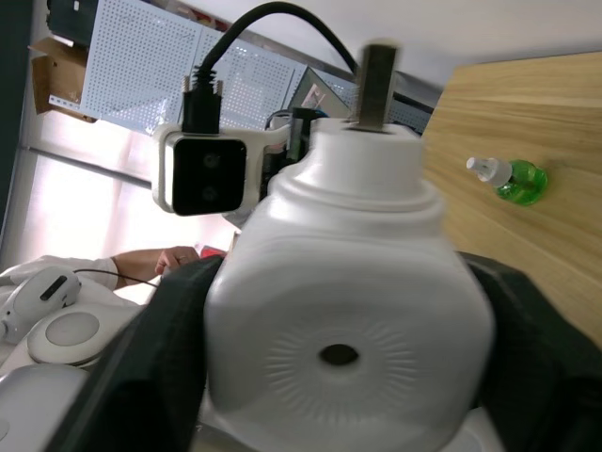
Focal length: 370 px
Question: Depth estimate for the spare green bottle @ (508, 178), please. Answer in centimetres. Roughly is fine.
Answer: The depth is 38 cm.

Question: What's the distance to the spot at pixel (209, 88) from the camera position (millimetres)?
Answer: It's 192 mm away.

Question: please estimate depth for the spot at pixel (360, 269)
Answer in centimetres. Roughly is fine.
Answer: The depth is 7 cm.

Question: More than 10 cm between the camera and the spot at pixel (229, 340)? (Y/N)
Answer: N

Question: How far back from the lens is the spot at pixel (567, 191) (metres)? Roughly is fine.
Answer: It's 0.34 m away.

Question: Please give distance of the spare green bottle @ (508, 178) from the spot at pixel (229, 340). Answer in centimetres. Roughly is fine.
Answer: approx 39 cm

